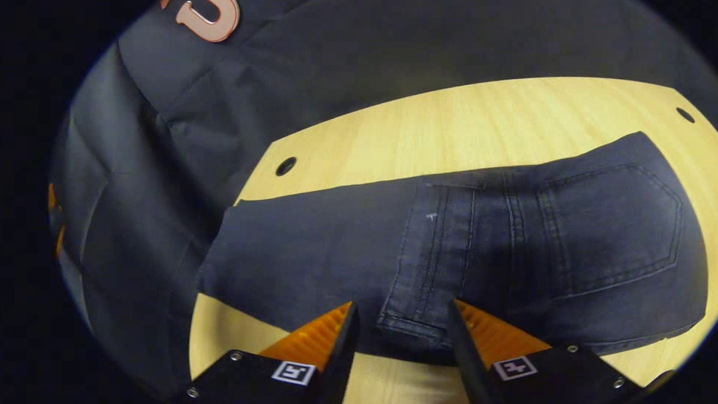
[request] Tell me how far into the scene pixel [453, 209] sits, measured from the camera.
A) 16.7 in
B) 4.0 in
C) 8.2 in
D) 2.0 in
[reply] C)
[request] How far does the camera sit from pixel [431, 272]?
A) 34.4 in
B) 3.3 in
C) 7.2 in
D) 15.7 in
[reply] C)
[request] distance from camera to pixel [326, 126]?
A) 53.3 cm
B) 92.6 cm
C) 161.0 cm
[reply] A)
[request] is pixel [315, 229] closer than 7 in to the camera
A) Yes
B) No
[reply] B)
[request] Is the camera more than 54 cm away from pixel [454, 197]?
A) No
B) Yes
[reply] A)
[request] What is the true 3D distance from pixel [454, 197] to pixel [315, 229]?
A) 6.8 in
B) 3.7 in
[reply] A)
